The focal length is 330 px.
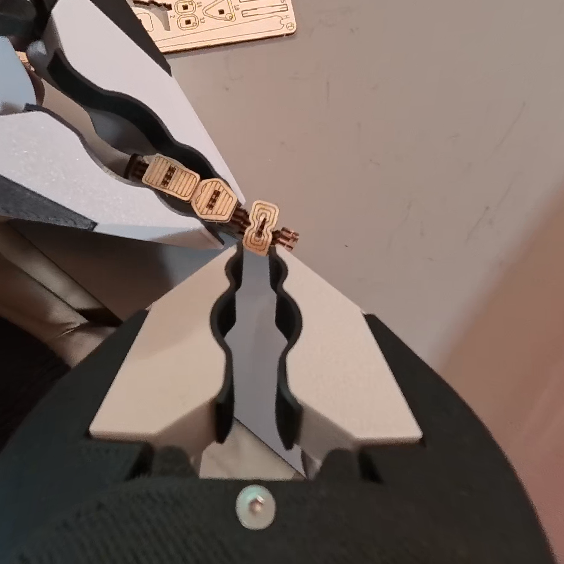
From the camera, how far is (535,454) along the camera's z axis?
19.5 cm

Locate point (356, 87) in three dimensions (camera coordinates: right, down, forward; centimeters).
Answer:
(4.3, -11.7, 20.2)

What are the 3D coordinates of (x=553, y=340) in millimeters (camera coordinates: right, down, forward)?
(152, 33, 202)

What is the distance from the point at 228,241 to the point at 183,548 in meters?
0.153

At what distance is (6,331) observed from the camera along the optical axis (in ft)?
0.673

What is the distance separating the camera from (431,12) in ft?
0.692

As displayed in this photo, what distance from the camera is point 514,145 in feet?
0.688

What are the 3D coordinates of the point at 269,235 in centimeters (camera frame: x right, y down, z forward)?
(-0.7, -2.1, 15.0)

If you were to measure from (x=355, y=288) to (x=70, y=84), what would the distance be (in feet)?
0.520

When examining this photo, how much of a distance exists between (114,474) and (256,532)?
0.026 meters

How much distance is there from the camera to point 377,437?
0.066 m

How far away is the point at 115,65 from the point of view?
114mm

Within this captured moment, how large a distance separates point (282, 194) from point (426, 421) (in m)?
0.148

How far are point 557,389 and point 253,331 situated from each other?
0.173 meters

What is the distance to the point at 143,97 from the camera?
4.78 inches

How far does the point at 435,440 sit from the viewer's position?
66mm

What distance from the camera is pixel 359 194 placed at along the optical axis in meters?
0.197
